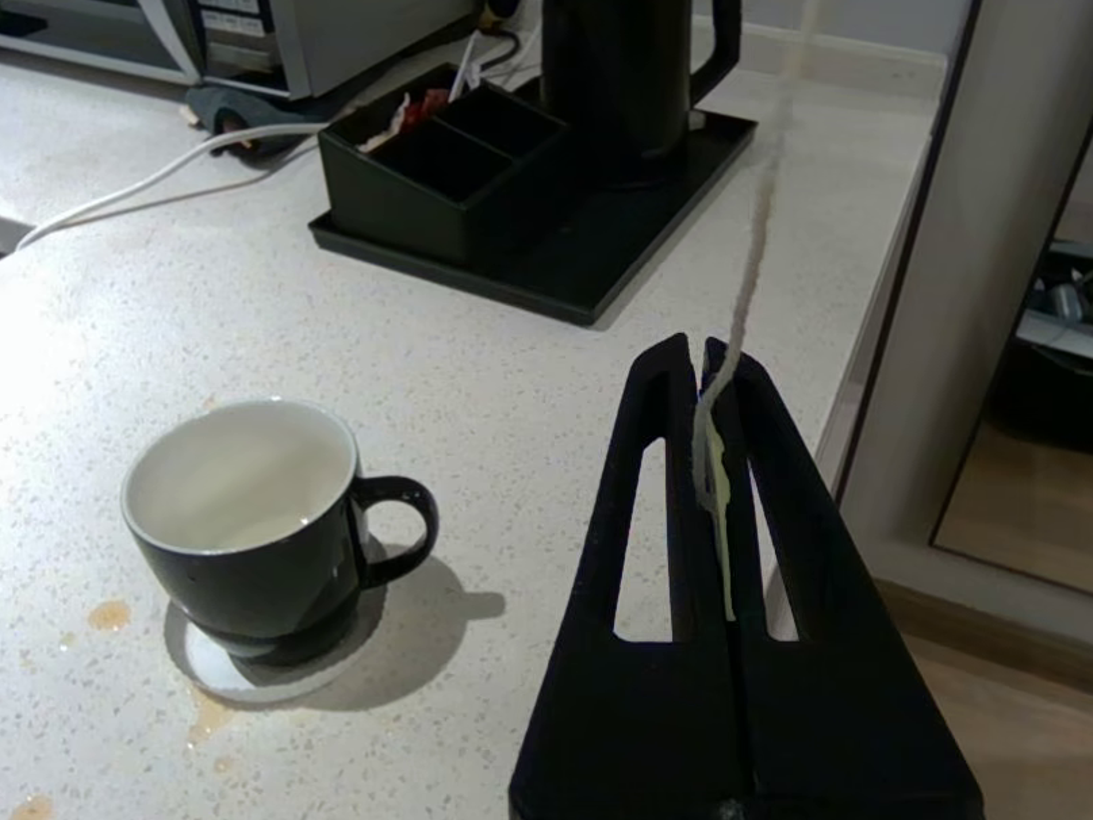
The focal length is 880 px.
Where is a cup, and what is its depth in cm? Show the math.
Location: (249, 525)
Opposite edges: (184, 423), (356, 607)
Apparent span = √((356 − 184)² + (607 − 423)²) = 252 px
Actual span ≈ 10.8 cm
Depth = focal length × actual span ÷ apparent span = 880 × 10.8 ÷ 252 = 37.7 cm
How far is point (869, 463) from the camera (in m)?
1.180
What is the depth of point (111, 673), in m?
0.394
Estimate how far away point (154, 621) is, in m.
0.417
